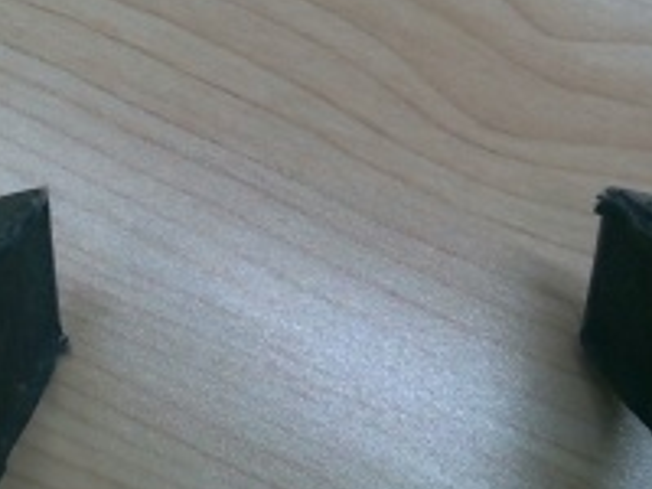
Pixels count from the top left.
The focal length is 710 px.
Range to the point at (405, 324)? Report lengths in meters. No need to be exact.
0.11 meters

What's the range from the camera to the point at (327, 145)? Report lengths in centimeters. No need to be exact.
12 centimeters

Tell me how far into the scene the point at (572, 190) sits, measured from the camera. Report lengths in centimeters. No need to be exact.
12 centimeters

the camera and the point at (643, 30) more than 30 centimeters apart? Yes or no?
no

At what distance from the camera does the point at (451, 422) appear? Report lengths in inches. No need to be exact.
4 inches

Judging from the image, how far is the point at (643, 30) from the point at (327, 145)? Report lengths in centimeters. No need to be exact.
6 centimeters

